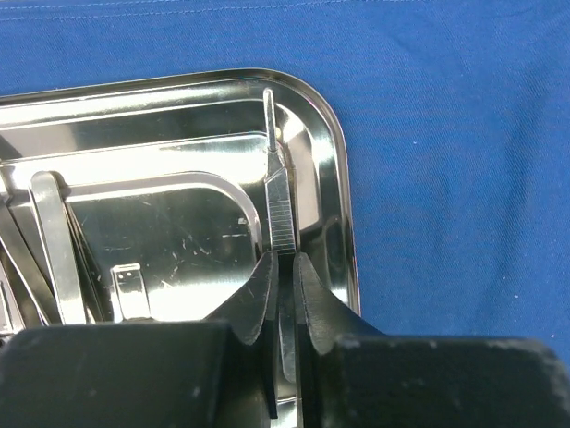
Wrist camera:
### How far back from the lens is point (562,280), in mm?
151

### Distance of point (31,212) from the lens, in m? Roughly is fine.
0.15

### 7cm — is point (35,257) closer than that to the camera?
no

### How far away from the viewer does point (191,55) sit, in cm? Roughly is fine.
14

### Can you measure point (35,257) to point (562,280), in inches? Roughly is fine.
9

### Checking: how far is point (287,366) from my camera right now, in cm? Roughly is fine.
15

